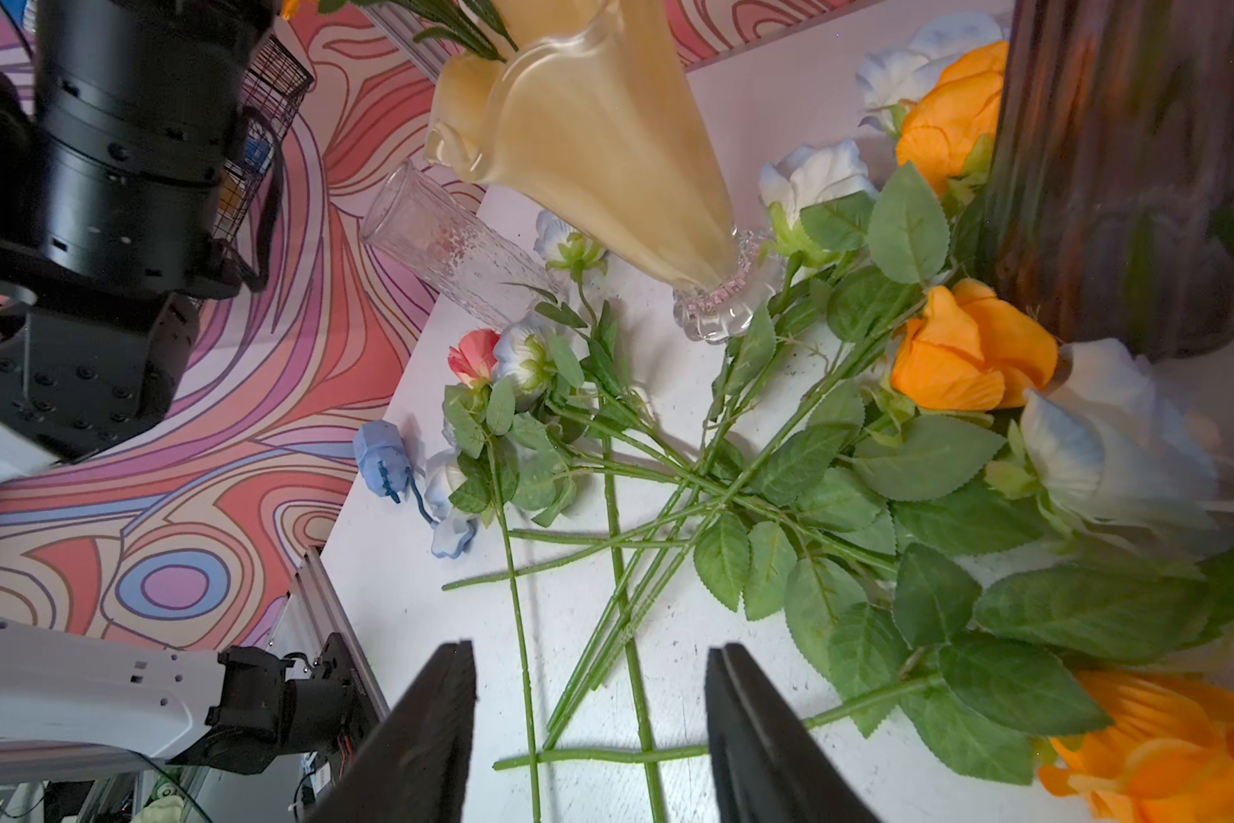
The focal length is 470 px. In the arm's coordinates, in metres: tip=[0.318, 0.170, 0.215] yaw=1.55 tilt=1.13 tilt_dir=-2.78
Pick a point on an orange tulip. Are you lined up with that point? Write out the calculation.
Orange tulip: pixel (952, 116)
Spot straight below the gripper: (844, 691)
Offset right in the picture ≈ 0.124 m
Offset up in the picture ≈ 0.240 m
Picture right, in the arm's axes = (cos(yaw), sin(yaw)) = (cos(1.55), sin(1.55)) = (0.021, 1.000)
Picture up, in the arm's axes = (-sin(yaw), cos(yaw)) = (-1.000, 0.021)
Move = offset right × picture right + offset up × picture up = 0.124 × (0.021, 1.000) + 0.240 × (-1.000, 0.021) = (-0.237, 0.129) m
Target = tip + move = (0.318, 0.170) + (-0.237, 0.129) = (0.081, 0.299) m
Distance to move = √((-0.237)² + 0.129²) = 0.270 m
Lined up (within 0.02 m)? 0.270 ≥ 0.02, so no
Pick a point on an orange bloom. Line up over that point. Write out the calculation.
Orange bloom: pixel (976, 351)
Spot straight below the gripper: (844, 691)
Offset right in the picture ≈ 0.094 m
Offset up in the picture ≈ 0.123 m
Picture right, in the arm's axes = (cos(yaw), sin(yaw)) = (cos(1.55), sin(1.55)) = (0.021, 1.000)
Picture up, in the arm's axes = (-sin(yaw), cos(yaw)) = (-1.000, 0.021)
Move = offset right × picture right + offset up × picture up = 0.094 × (0.021, 1.000) + 0.123 × (-1.000, 0.021) = (-0.121, 0.097) m
Target = tip + move = (0.318, 0.170) + (-0.121, 0.097) = (0.197, 0.267) m
Distance to move = √((-0.121)² + 0.097²) = 0.155 m
Lined up before the move (within 0.02 m)? 0.155 ≥ 0.02, so no
